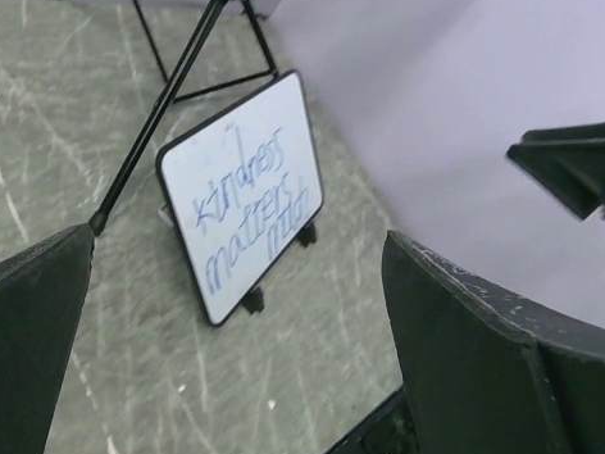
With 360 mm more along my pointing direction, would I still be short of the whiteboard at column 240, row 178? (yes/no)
no
